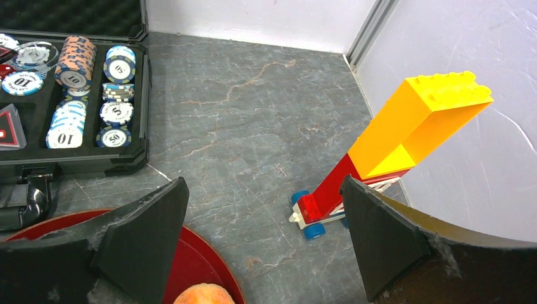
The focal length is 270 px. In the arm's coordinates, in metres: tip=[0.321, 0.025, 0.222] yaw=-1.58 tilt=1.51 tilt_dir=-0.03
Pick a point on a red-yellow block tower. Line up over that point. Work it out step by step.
Red-yellow block tower: pixel (437, 101)
Going straight down, the gripper lands at: (229, 265)
Offset right in the picture ≈ 0.113 m
Offset up in the picture ≈ 0.061 m
Picture right, in the arm's axes = (cos(yaw), sin(yaw)) = (cos(-1.58), sin(-1.58)) = (-0.009, -1.000)
Picture up, in the arm's axes = (-sin(yaw), cos(yaw)) = (1.000, -0.009)
Move = offset right * picture right + offset up * picture up = 0.113 * (-0.009, -1.000) + 0.061 * (1.000, -0.009) = (0.060, -0.114) m
Target = tip + move = (0.321, 0.025) + (0.060, -0.114) = (0.381, -0.089) m
Distance to move = sqrt(0.060^2 + (-0.114)^2) = 0.129 m
Lined up before the move (within 0.02 m)? 0.129 >= 0.02, so no
